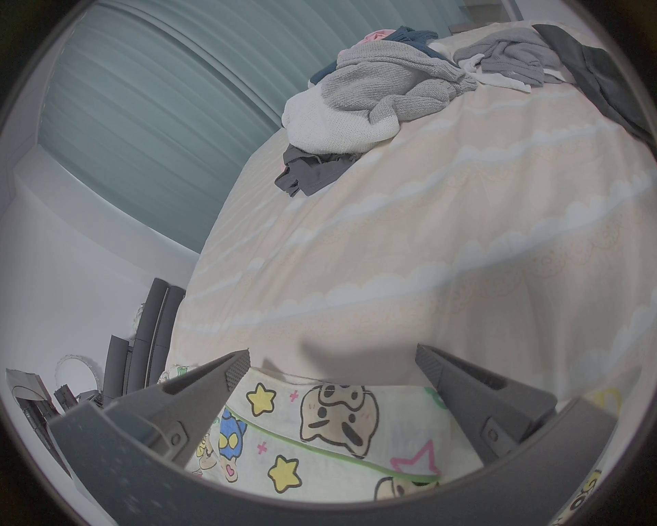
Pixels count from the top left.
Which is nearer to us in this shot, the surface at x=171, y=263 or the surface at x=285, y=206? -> the surface at x=285, y=206
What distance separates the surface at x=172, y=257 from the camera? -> 1466 mm
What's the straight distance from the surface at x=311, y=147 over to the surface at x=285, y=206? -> 92 mm
